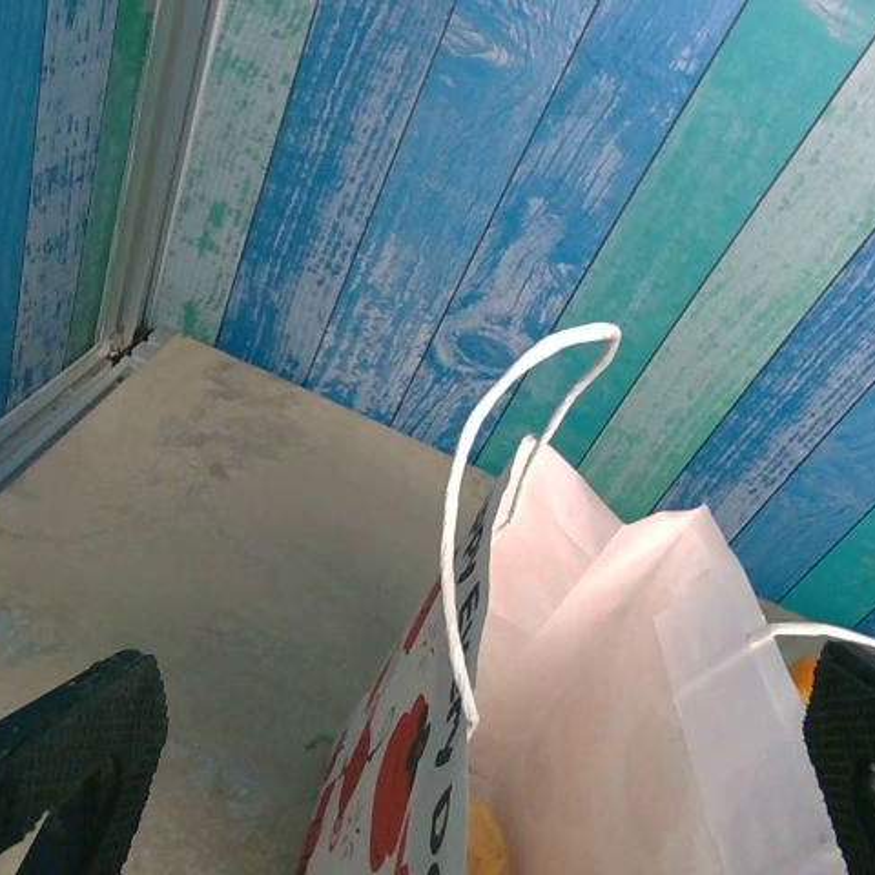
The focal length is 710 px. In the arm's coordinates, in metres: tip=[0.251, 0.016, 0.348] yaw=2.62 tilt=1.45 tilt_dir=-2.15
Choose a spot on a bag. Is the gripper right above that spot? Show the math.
Bag: at (624, 693)
Where the gripper would land: below the picture
Offset right in the picture ≈ 0.142 m
Offset up in the picture ≈ 0.139 m
Picture right, in the arm's axes = (cos(yaw), sin(yaw)) = (cos(2.62), sin(2.62)) = (-0.867, 0.498)
Picture up, in the arm's axes = (-sin(yaw), cos(yaw)) = (-0.498, -0.867)
Move = offset right × picture right + offset up × picture up = 0.142 × (-0.867, 0.498) + 0.139 × (-0.498, -0.867) = (-0.192, -0.050) m
Goal = tip + move = (0.251, 0.016) + (-0.192, -0.050) = (0.059, -0.034) m
Distance to move = √((-0.192)² + (-0.050)²) = 0.198 m
Lined up (within 0.02 m)? 0.198 ≥ 0.02, so no
